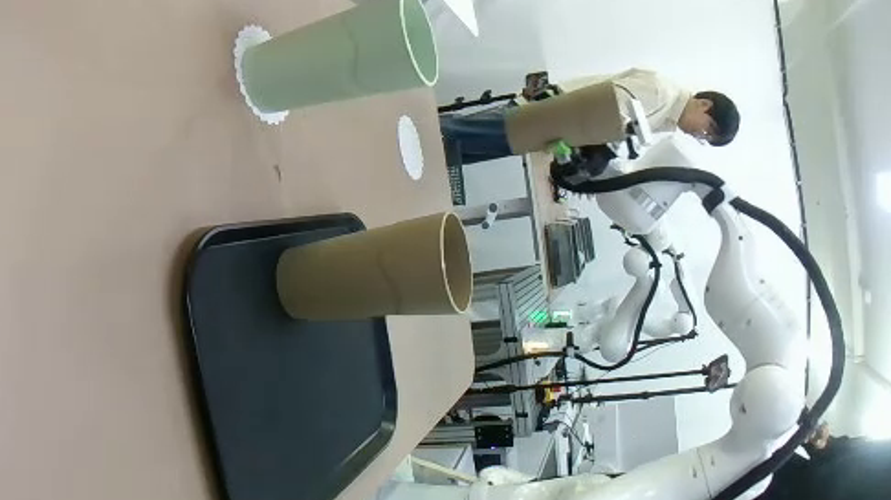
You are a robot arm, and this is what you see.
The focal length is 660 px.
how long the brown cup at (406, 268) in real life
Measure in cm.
17.1 cm

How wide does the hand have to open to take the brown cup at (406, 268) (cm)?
7.1 cm

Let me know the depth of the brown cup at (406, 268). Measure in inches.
20.4 in

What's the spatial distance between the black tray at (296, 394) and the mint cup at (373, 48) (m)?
0.307 m

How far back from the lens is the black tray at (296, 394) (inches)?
23.4 in

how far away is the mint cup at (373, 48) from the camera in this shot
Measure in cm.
50.0 cm

